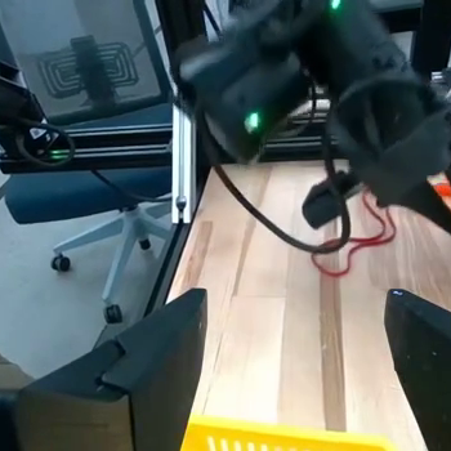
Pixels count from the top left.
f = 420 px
Question: sideways and vertical correction to aim the gripper at the yellow basket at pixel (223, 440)?
1) left: 27 mm, up: 115 mm
2) right: 27 mm, down: 115 mm
3) right: 27 mm, up: 115 mm
4) left: 27 mm, down: 115 mm
Answer: 4) left: 27 mm, down: 115 mm

Question: If the hand keeps moving straight where it points, how far until the fingertips are level with the yellow basket?
1) 33 mm
2) 125 mm
3) 64 mm
4) 17 mm
Answer: 3) 64 mm

